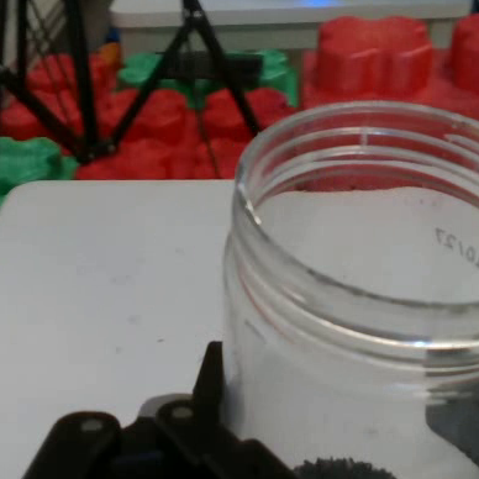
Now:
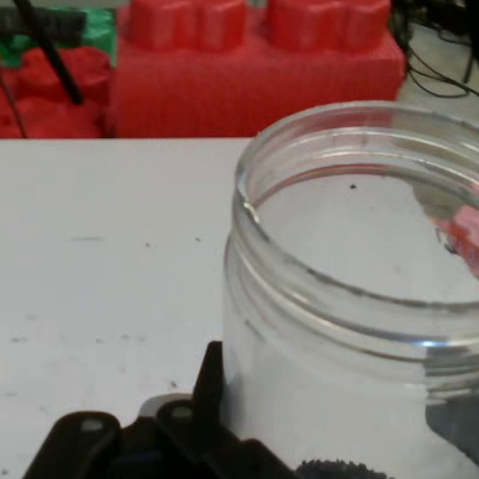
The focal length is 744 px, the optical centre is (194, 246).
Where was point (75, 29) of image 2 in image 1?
[253, 71]
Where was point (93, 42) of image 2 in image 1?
[270, 83]
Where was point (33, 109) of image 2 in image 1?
[221, 149]
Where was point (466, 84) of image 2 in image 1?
out of view
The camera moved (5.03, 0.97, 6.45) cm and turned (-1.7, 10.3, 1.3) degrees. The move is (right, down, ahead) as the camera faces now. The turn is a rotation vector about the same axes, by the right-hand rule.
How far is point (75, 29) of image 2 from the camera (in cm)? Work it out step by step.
Match in image 1: (253, 71)
Lens distortion: small
Without the rotation = (253, 71) rotated by (1.7, -10.3, -1.3) degrees = (115, 47)
Parallax in x = 115 - 75 = 40 px
Pixels from centre = 115 - 194 = -79 px
Depth = (focal length · move right - pixels from centre · move ahead) / parallax = (744 · 5.03 - (-79) · 6.45) / 40 = (3742.32 - (-509.55)) / 40 = 4251.87 / 40 = 106.3 cm
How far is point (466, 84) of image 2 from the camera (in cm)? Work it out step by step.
Match in image 1: out of view, so can't triangulate
Depth by eye ≈ 221.9 cm
